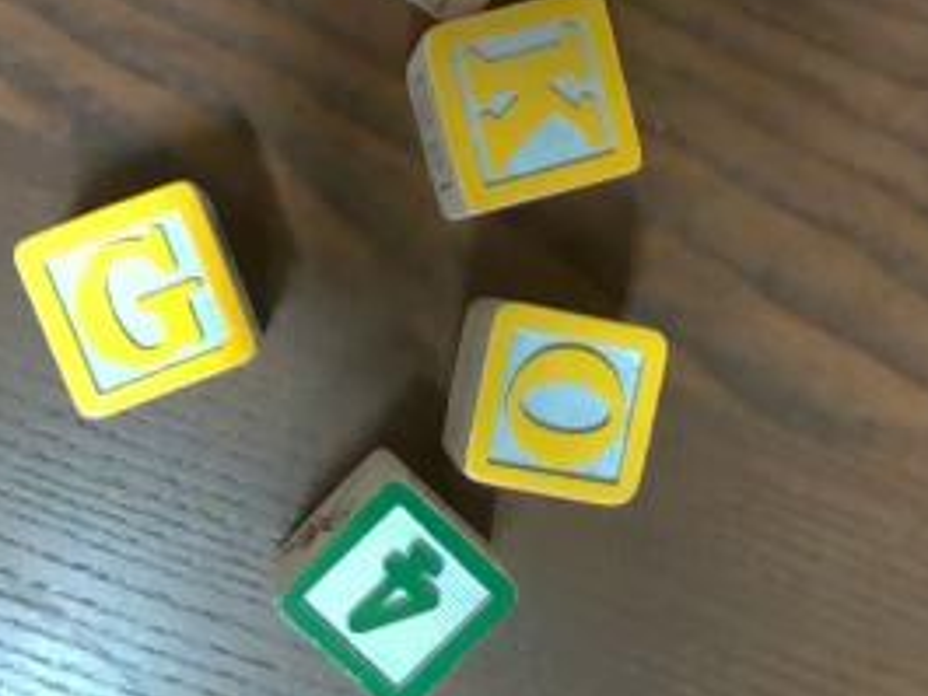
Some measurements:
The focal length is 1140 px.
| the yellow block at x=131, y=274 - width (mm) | 31 |
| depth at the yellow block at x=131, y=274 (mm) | 177 |
